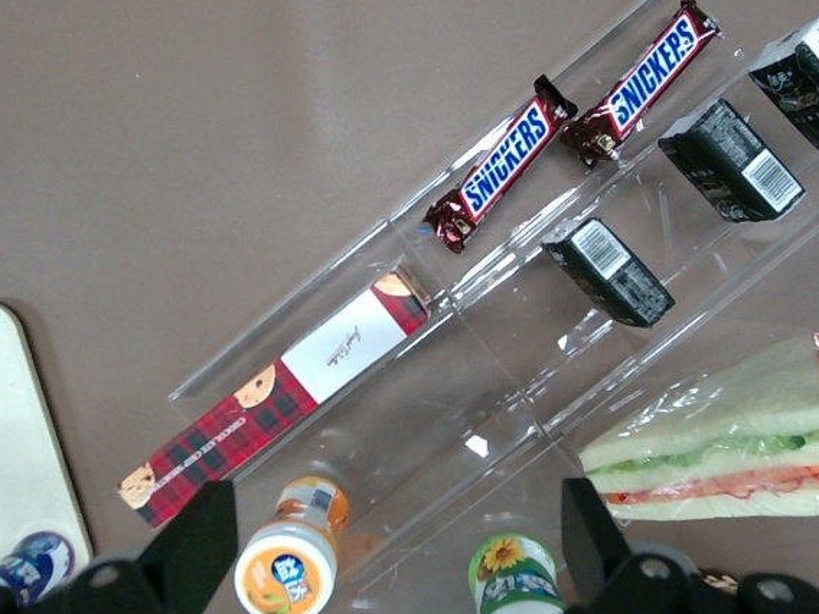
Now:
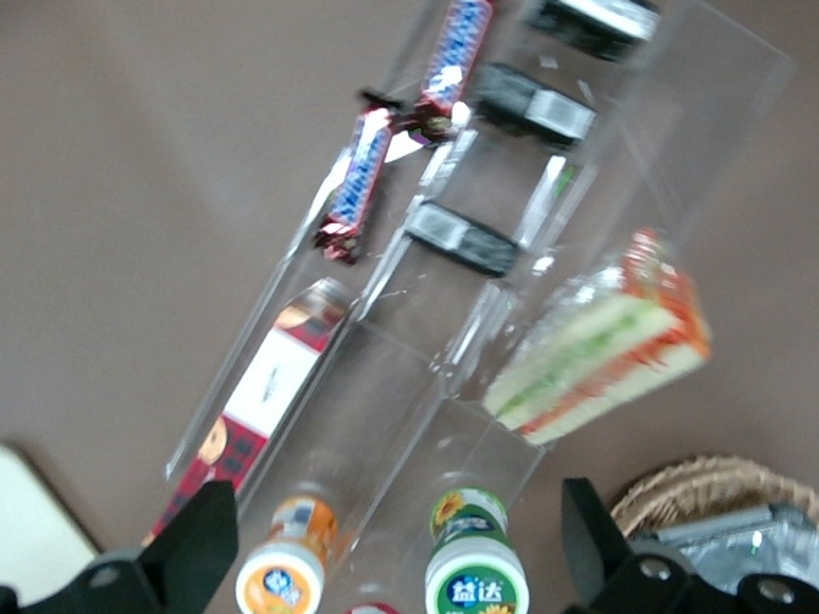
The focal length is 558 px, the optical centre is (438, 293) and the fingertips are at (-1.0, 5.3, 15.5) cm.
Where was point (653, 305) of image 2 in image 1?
out of view
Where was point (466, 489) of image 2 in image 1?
[525, 538]
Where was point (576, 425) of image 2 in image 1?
[688, 516]
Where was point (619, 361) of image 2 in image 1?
[799, 472]
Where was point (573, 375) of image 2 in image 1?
[722, 465]
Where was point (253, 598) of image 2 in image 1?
[252, 580]
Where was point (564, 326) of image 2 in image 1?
[732, 407]
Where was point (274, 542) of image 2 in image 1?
[293, 525]
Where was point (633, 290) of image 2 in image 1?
out of view
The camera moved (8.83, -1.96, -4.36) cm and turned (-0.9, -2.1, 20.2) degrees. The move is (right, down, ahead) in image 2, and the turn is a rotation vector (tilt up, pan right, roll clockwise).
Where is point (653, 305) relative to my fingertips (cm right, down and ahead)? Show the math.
Match in image 1: out of view, so can't triangulate
Depth ≈ 24.8 cm
Right of the camera = (x − centre x) × depth / focal length = (653 − 438) × 24.8 / 558 = 9.6 cm
Down from the camera = (y − centre y) × depth / focal length = (305 − 293) × 24.8 / 558 = 0.5 cm
From the fingertips = (right, down, depth) − fingertips = (9.6, 0.5, 24.8) − (-1.0, 5.3, 15.5) = (10.6, -4.8, 9.3) cm
Between the fingers? no
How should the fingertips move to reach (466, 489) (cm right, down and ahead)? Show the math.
Match in image 1: (525, 538)
Lens distortion: small
Corrected for the turn = (525, 538) rotated by (0.9, 2.1, -20.2) degrees = (623, 481)
Parallax in x = 623 − 466 = 157 px
Pixels from centre = 623 − 438 = 185 px
Depth = (focal length × move right − pixels from centre × move ahead) / parallax = (558 × 8.83 − 185 × (-4.36)) / 157 = (4927.14 − (-806.6)) / 157 = 5733.74 / 157 = 36.5 cm
Right of the camera = (x − centre x) × depth / focal length = (466 − 438) × 36.5 / 558 = 1.8 cm
Down from the camera = (y − centre y) × depth / focal length = (489 − 293) × 36.5 / 558 = 12.8 cm
From the fingertips = (right, down, depth) − fingertips = (1.8, 12.8, 36.5) − (-1.0, 5.3, 15.5) = (2.8, 7.5, 21.0) cm
Between the fingers? no
